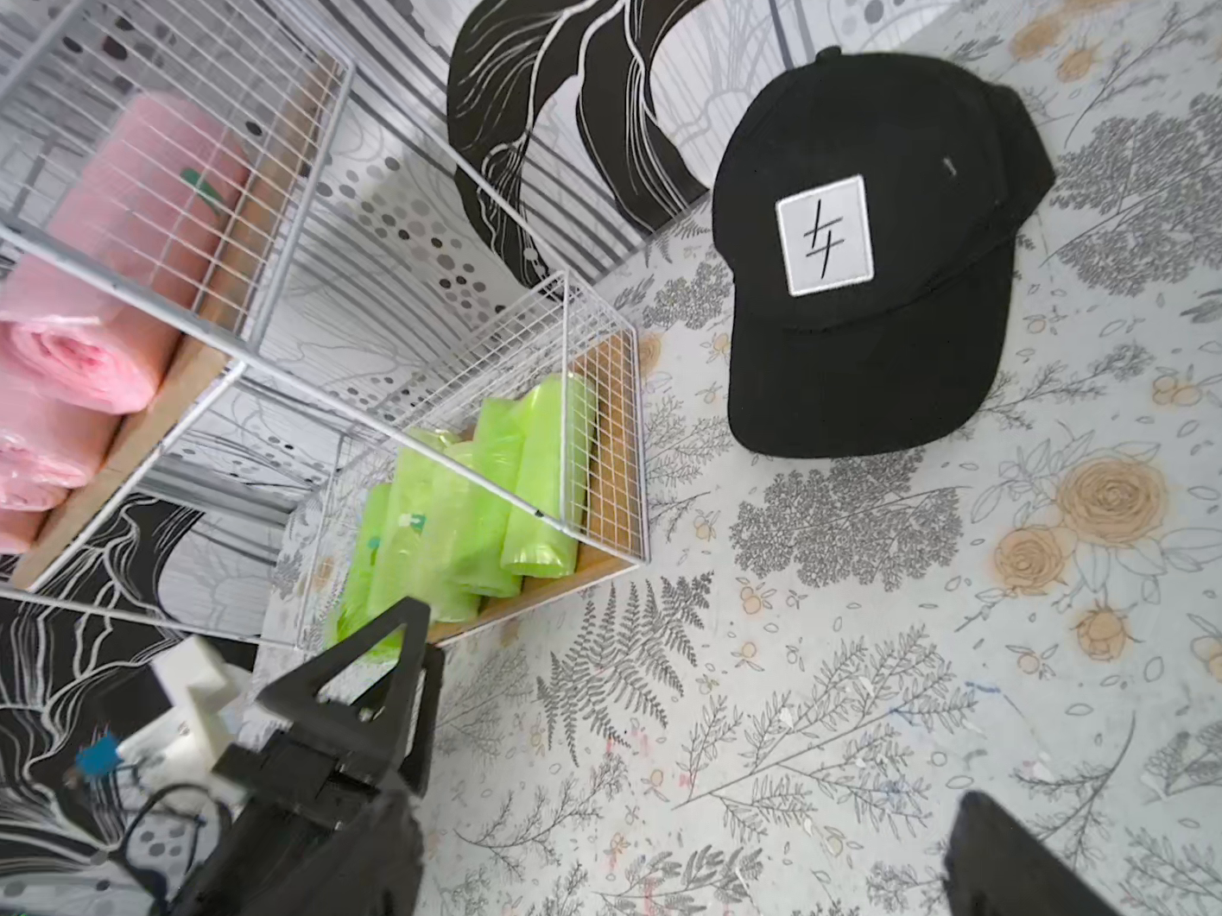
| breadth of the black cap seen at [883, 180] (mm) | 178 |
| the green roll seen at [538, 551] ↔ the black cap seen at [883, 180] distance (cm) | 29.0 |
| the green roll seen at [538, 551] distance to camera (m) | 0.393 |
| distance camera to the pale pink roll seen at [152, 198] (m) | 0.240 |
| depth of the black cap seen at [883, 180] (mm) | 298 |
